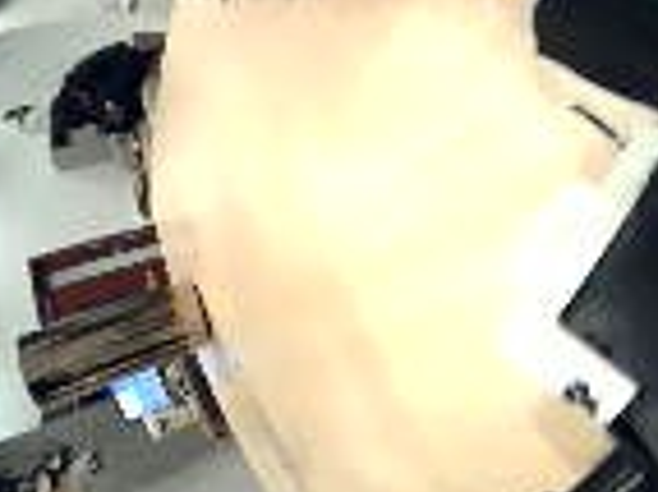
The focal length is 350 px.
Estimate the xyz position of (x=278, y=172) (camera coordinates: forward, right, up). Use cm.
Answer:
(20.0, -2.9, 4.0)

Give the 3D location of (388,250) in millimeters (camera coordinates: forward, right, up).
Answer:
(133, 22, -2)

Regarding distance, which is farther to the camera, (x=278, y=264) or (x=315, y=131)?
(x=278, y=264)

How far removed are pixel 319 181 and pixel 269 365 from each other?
207 millimetres

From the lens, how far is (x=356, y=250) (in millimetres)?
151

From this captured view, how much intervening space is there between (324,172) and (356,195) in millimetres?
25

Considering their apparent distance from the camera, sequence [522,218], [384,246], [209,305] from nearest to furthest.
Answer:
1. [522,218]
2. [384,246]
3. [209,305]

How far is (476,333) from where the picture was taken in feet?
0.345

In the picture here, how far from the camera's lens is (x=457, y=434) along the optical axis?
125mm

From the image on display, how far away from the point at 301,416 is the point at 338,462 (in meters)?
0.050

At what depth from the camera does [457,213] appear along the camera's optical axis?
101mm

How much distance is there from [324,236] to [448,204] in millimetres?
79

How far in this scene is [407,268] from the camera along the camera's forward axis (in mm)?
126

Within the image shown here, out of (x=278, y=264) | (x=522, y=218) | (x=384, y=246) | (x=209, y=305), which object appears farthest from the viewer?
(x=209, y=305)

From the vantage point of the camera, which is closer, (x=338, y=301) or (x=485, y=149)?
(x=485, y=149)

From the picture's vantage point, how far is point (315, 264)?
0.187 meters

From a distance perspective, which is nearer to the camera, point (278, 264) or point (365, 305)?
point (365, 305)

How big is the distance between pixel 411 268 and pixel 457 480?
0.336 feet

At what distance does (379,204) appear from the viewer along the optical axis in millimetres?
131

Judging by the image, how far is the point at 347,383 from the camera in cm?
19.3

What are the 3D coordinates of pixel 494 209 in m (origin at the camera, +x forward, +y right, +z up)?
(0.089, 0.045, 0.010)

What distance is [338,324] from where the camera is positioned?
0.599 ft

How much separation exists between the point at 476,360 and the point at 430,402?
3.8cm
